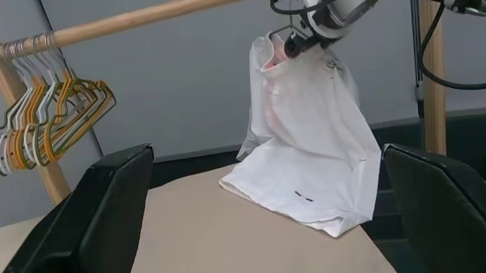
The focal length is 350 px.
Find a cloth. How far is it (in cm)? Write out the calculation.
Position in the image: (310, 166)
Opposite edges: (292, 216), (330, 50)
Span in pixels = sqrt((330 - 292)^2 + (216 - 50)^2) = 170 px
Real span ≈ 25.9 cm
Depth = focal length * real span / span in pixels = 350 * 25.9 / 170 = 53.3 cm
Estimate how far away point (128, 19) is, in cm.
61.2
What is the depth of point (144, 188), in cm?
9.3
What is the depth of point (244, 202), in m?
0.542
